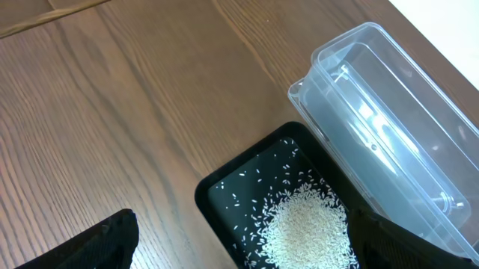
> I'm trying to aim at the rice located at <302, 228> — tell me the sideways and up/down shift. I need it in cm. A rough figure will do. Number only. Count right and down as positive.
9, 20
> how far ahead of the gripper tips is the rice located at <302, 228> along its axis
I need it in cm. A rough figure will do. Number only.
18
